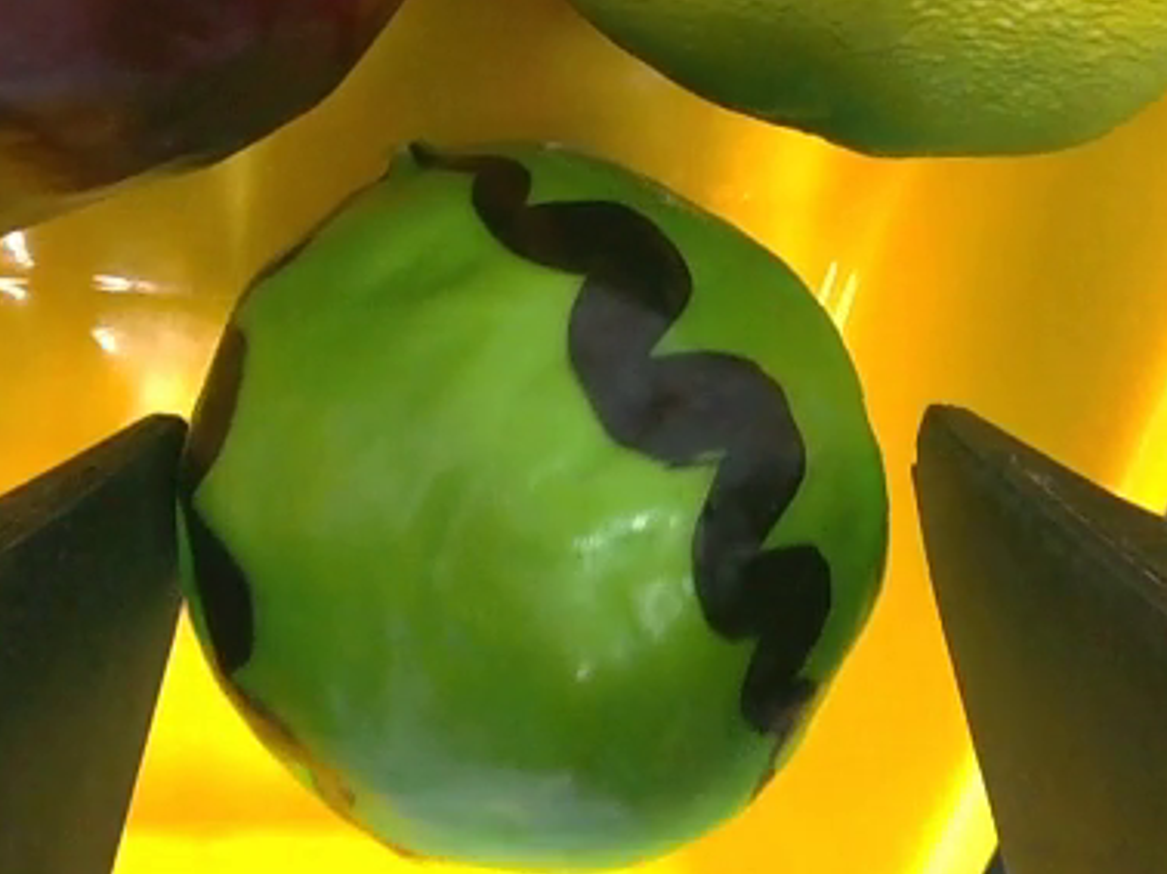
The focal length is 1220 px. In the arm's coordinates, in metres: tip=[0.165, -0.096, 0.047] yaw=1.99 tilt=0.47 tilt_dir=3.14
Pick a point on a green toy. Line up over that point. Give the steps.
Green toy: at (538, 514)
Spot straight below the gripper: (554, 441)
Gap right in the picture ~ -0.008 m
Gap up in the picture ~ 0.021 m (measured parallel to the ground, though from here the point appears below the landing spot)
Picture right, in the arm's axes = (cos(yaw), sin(yaw)) = (cos(1.99), sin(1.99)) = (-0.407, 0.913)
Picture up, in the arm's axes = (-sin(yaw), cos(yaw)) = (-0.913, -0.407)
Move = gap right * picture right + gap up * picture up = -0.008 * (-0.407, 0.913) + 0.021 * (-0.913, -0.407) = (-0.016, -0.016) m
Target = tip + move = (0.165, -0.096) + (-0.016, -0.016) = (0.149, -0.112) m
Length of the move = sqrt((-0.016)**2 + (-0.016)**2) = 0.023 m
Lined up before the move (within 0.02 m)? 0.023 >= 0.02, so no
